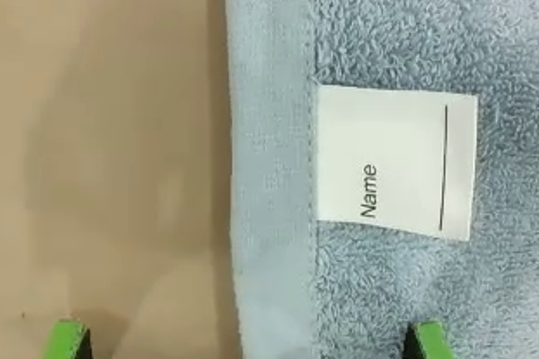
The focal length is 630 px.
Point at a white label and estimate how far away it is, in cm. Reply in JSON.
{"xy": [397, 163], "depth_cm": 13.4}
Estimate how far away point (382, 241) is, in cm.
14.0
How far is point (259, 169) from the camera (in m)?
0.135
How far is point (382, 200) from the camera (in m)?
0.137
